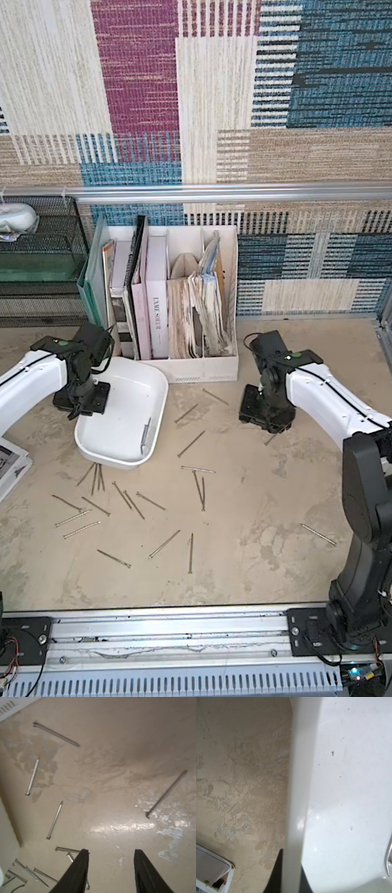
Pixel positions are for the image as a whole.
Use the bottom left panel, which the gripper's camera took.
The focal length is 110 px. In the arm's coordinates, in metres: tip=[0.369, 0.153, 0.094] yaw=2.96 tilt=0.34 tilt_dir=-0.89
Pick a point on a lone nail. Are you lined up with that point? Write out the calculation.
Lone nail: pixel (166, 793)
Where the gripper would land: (125, 816)
Error right in the picture ≈ 0.054 m
Error up in the picture ≈ 0.038 m
Picture right, in the arm's axes = (cos(yaw), sin(yaw)) = (cos(2.96), sin(2.96)) = (-0.984, 0.181)
Picture up, in the arm's axes = (-sin(yaw), cos(yaw)) = (-0.181, -0.984)
Move = error right × picture right + error up × picture up = 0.054 × (-0.984, 0.181) + 0.038 × (-0.181, -0.984) = (-0.060, -0.028) m
New position = tip + move = (0.369, 0.153) + (-0.060, -0.028) = (0.309, 0.125) m
Distance to move = √((-0.060)² + (-0.028)²) = 0.066 m
Lined up (within 0.02 m)? 0.066 ≥ 0.02, so no
